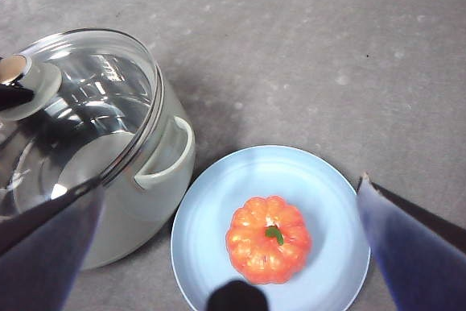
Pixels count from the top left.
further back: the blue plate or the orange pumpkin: blue plate
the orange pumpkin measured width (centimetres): 7.7
